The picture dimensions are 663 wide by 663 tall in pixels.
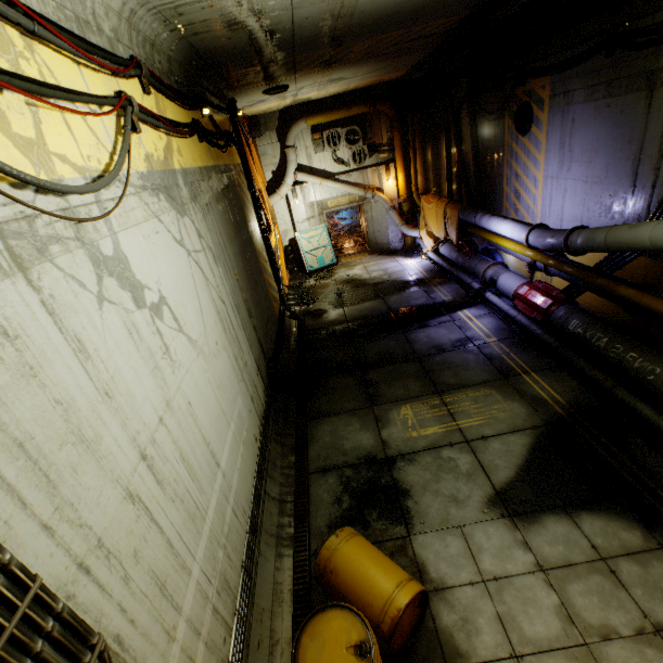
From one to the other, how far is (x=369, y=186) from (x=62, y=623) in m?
17.4

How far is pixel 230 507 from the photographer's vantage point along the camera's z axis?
4282mm

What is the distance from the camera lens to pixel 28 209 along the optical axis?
2217mm

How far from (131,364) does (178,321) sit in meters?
1.13

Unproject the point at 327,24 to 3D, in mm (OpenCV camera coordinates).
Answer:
(-85, -5643, 6446)

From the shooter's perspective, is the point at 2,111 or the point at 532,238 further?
the point at 532,238

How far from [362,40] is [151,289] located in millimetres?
8085

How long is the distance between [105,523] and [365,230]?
1836 cm

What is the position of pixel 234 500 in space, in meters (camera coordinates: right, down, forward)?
(-1.26, 2.20, 4.46)

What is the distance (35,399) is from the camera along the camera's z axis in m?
1.96

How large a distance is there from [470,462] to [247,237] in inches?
286

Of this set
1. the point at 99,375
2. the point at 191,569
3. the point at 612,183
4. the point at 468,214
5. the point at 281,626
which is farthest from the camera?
the point at 468,214

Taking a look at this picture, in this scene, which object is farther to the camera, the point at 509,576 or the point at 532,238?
the point at 532,238

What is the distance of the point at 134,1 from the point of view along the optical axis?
13.3ft

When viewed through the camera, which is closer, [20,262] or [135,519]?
[20,262]

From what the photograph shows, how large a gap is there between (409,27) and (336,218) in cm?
2040

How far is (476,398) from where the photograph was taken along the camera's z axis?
7321mm

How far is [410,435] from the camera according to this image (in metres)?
6.79

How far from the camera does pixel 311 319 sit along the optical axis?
12542 millimetres

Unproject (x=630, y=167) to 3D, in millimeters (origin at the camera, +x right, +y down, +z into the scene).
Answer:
(5944, -3252, 7043)

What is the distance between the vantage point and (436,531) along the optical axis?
508cm

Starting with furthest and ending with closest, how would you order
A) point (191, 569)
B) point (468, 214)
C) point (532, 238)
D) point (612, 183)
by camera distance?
point (468, 214) > point (532, 238) > point (612, 183) > point (191, 569)

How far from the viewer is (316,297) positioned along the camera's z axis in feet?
47.1
